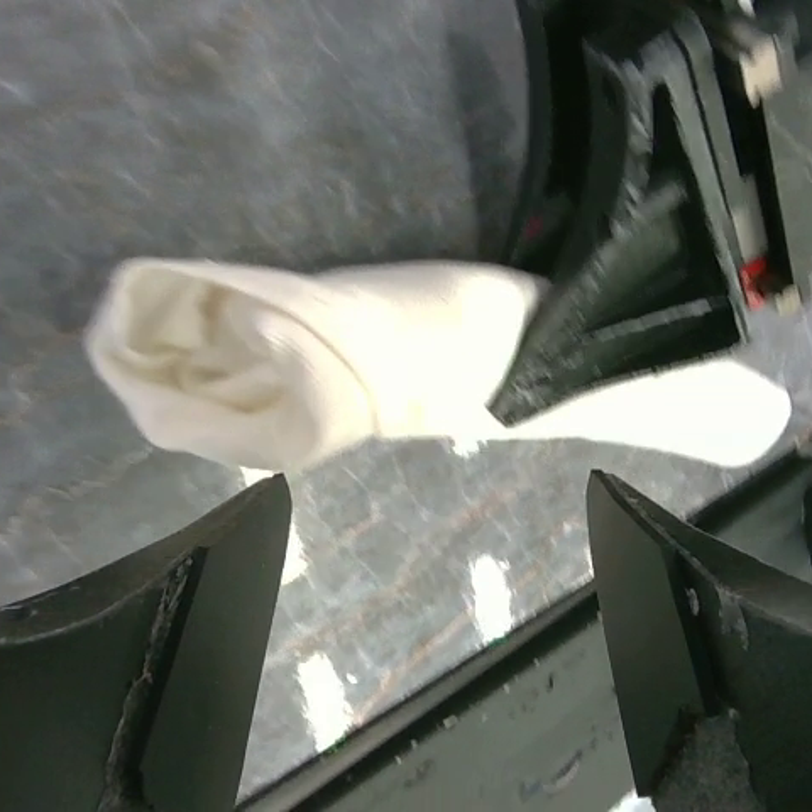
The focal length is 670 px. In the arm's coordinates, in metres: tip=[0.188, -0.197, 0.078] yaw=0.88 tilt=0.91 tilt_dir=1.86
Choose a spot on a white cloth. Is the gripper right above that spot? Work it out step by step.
White cloth: at (241, 364)
Where the gripper would land: (305, 438)
Offset right in the picture ≈ -0.034 m
Offset up in the picture ≈ 0.029 m
Picture right, in the arm's axes = (cos(yaw), sin(yaw)) = (cos(0.88), sin(0.88)) = (0.637, 0.771)
Picture up, in the arm's axes = (-sin(yaw), cos(yaw)) = (-0.771, 0.637)
Move = offset right × picture right + offset up × picture up = -0.034 × (0.637, 0.771) + 0.029 × (-0.771, 0.637) = (-0.044, -0.008) m
New position = tip + move = (0.188, -0.197) + (-0.044, -0.008) = (0.144, -0.205) m
Length of the move = √((-0.044)² + (-0.008)²) = 0.045 m
Lined up (within 0.02 m)? 0.045 ≥ 0.02, so no
